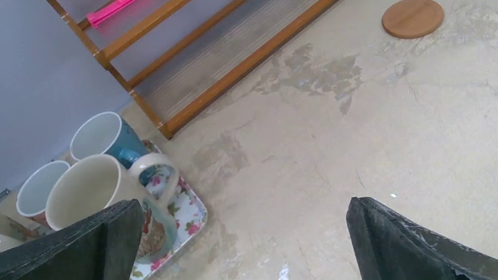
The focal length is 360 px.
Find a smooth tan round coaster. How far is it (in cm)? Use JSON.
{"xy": [414, 16], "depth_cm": 56.1}
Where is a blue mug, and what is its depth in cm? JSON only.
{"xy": [105, 136], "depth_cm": 49.9}
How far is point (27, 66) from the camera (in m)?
0.580
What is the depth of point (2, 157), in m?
0.635
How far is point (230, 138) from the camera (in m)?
0.546
